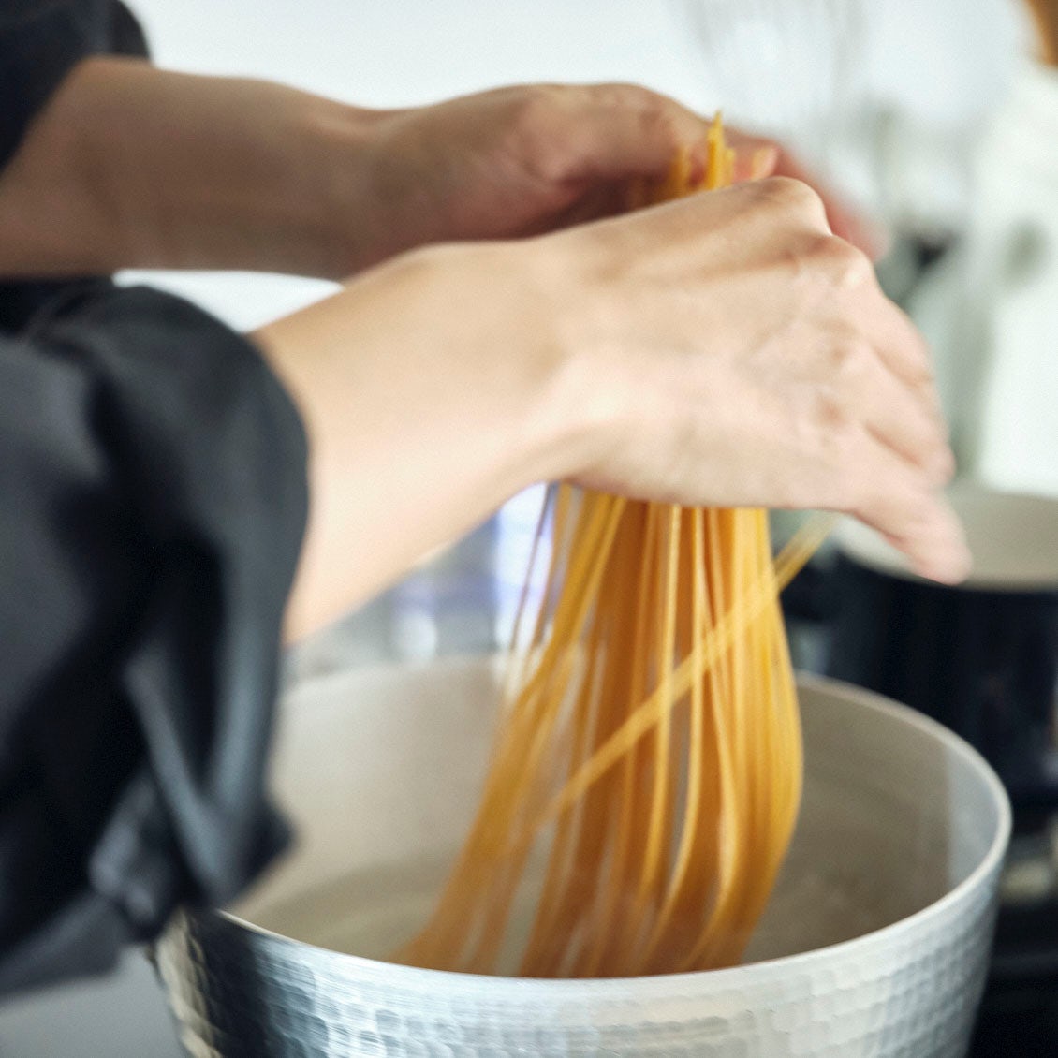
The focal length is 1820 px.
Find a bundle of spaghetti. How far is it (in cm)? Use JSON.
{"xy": [632, 742], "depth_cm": 46.3}
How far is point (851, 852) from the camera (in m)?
0.50
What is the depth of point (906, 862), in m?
0.48
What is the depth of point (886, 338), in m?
0.41
